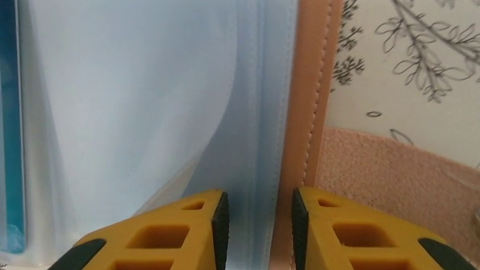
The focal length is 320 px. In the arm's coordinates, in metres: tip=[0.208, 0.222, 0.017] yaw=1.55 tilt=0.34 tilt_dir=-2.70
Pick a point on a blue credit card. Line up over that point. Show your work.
Blue credit card: at (13, 243)
Spot straight below the gripper: (262, 199)
Offset right in the picture ≈ -0.083 m
Offset up in the picture ≈ -0.018 m
Picture right, in the arm's axes = (cos(yaw), sin(yaw)) = (cos(1.55), sin(1.55)) = (0.021, 1.000)
Picture up, in the arm's axes = (-sin(yaw), cos(yaw)) = (-1.000, 0.021)
Move = offset right · picture right + offset up · picture up = -0.083 · (0.021, 1.000) + (-0.018) · (-1.000, 0.021) = (0.016, -0.083) m
Goal = tip + move = (0.208, 0.222) + (0.016, -0.083) = (0.224, 0.139) m
Distance to move = √(0.016² + (-0.083)²) = 0.085 m
Lined up already (within 0.02 m)? 0.085 ≥ 0.02, so no
